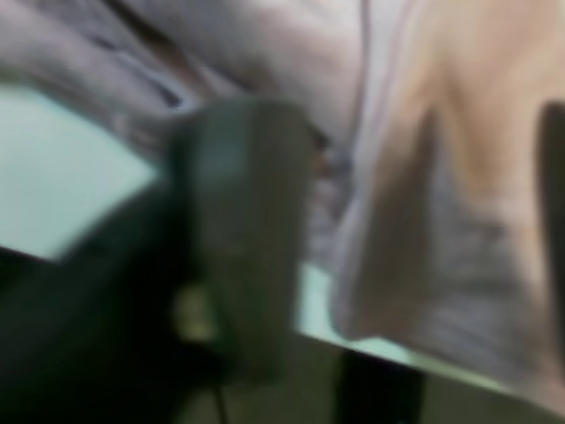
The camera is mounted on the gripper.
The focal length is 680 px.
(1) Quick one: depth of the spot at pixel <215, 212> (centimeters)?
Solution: 8.8 cm
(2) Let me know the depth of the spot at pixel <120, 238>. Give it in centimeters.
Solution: 8.8 cm
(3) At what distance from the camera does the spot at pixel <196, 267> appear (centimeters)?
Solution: 8.9 cm
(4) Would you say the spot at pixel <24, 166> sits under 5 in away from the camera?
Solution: nope
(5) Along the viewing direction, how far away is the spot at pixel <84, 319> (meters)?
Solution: 0.076 m
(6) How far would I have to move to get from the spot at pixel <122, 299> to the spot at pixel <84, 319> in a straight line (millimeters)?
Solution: 5 mm
